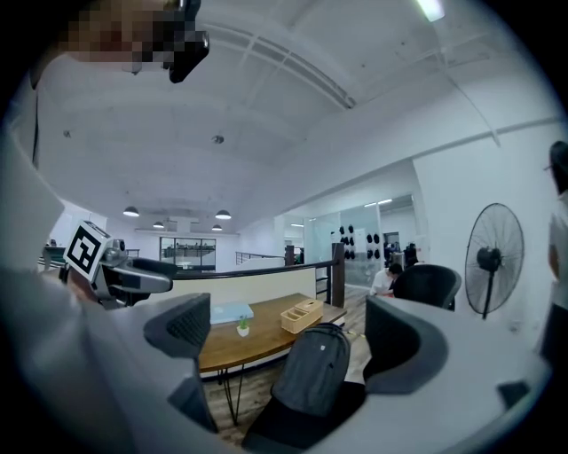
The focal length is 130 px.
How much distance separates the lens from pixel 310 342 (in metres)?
0.58

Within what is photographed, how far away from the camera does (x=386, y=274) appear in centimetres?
181.0

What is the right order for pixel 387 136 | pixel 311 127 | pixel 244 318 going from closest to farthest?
pixel 244 318 → pixel 387 136 → pixel 311 127

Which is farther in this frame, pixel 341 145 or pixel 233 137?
pixel 233 137

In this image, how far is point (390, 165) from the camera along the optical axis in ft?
4.24

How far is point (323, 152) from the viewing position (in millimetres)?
2170

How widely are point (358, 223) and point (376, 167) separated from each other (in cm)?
245.4

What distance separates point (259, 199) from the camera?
4503 mm

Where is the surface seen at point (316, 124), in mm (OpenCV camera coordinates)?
(629, -2114, 2282)

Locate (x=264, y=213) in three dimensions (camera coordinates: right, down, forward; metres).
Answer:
(-0.638, -0.476, 4.116)

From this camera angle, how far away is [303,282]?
56.61 inches

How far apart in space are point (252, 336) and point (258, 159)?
3764mm

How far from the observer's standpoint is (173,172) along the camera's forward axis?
328.6 centimetres

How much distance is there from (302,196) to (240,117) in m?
1.93

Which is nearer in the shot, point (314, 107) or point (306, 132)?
point (314, 107)

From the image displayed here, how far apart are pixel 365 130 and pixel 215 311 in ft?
8.76

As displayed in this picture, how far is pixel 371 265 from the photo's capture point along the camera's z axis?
10.494 feet

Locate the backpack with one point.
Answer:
(315, 367)
